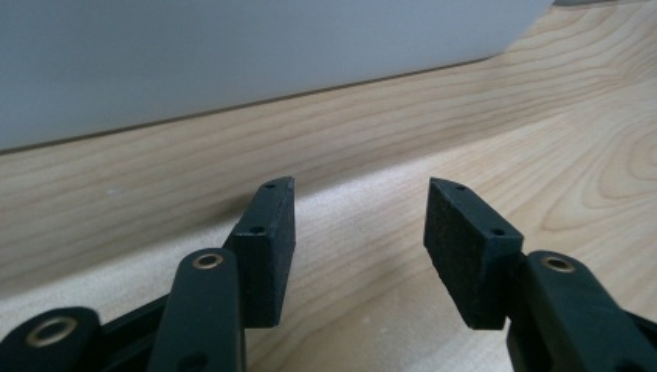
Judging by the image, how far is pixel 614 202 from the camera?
15.8 centimetres

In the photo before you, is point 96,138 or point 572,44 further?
point 572,44

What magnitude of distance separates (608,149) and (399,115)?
4.73 inches

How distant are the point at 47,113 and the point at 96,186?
0.078 feet

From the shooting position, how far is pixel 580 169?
163mm

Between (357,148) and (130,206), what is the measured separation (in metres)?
0.082

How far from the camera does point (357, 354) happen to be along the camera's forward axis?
0.099 metres

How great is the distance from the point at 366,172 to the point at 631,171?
0.148 m

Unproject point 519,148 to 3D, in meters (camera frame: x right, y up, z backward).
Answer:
(0.091, 0.018, -0.160)

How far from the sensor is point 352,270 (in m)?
0.110

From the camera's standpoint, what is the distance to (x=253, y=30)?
0.097m

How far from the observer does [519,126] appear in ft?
0.549

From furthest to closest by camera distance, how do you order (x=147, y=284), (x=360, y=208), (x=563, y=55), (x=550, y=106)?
(x=563, y=55) → (x=550, y=106) → (x=360, y=208) → (x=147, y=284)

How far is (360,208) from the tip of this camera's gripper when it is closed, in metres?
0.009

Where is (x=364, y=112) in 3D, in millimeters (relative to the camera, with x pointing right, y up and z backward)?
(16, 32, -145)

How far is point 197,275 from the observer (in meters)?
0.063

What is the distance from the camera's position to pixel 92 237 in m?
0.096

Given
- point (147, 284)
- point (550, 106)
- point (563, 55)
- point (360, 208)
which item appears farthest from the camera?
point (563, 55)

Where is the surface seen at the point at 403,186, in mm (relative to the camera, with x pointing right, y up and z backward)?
(29, 0, -132)

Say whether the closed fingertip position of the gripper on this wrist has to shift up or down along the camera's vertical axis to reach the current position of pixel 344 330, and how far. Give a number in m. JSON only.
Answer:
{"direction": "down", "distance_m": 0.036}

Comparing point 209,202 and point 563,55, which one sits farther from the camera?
point 563,55

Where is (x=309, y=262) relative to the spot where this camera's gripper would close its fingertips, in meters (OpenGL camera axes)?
(-0.016, -0.017, 0.005)

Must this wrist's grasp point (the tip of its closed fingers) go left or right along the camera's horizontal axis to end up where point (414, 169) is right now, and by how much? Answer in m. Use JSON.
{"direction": "right", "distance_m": 0.025}

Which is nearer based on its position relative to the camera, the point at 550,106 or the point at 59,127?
the point at 59,127

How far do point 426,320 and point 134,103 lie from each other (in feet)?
0.376

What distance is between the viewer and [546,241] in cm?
13.7

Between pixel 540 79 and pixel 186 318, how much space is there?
0.710ft
